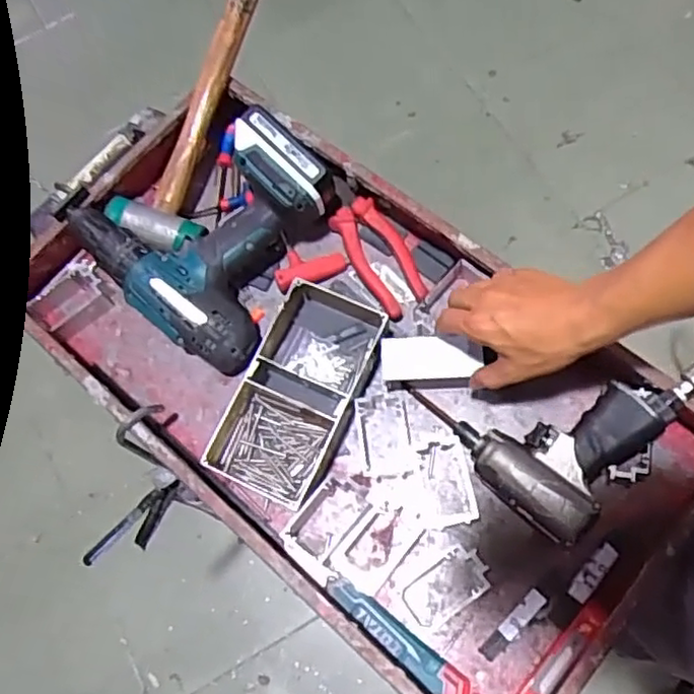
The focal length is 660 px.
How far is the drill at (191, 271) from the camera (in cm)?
68.1
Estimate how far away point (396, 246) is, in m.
0.686
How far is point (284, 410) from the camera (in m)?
0.623
